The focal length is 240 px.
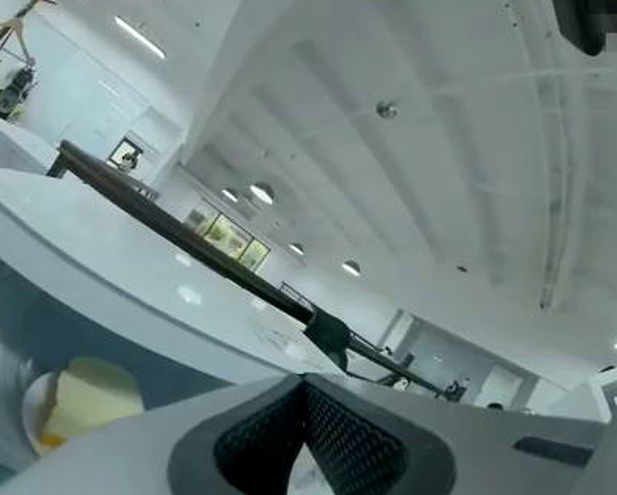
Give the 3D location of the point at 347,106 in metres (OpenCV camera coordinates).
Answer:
(0.551, -1.948, 3.056)

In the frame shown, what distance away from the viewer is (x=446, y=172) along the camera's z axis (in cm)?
309.7

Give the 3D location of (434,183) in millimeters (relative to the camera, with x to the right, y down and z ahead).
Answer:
(1901, -991, 3394)

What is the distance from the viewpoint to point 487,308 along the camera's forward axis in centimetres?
442.0

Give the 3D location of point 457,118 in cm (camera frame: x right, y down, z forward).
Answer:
(170.1, -148.4, 235.5)

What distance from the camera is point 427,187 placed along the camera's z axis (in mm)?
3545

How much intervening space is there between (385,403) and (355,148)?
3.994 metres

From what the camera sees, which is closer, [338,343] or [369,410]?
[369,410]

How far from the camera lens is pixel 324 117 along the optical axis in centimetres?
340.3

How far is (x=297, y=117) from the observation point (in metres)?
3.642

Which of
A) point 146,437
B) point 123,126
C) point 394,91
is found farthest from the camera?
point 123,126

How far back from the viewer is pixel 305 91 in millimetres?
3143

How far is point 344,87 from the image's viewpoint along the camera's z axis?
2806mm

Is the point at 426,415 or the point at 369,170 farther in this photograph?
the point at 369,170

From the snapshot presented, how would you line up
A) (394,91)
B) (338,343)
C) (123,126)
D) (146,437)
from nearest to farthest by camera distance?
(146,437)
(338,343)
(394,91)
(123,126)

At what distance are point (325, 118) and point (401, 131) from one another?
113.7 centimetres

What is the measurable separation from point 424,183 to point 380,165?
73.7cm

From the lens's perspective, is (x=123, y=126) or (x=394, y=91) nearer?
(x=394, y=91)

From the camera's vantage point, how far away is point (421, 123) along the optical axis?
2.692m

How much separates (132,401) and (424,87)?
321.1 centimetres

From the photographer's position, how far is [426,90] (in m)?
2.289

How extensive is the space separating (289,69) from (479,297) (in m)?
5.511

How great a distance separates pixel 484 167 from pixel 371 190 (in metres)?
2.002
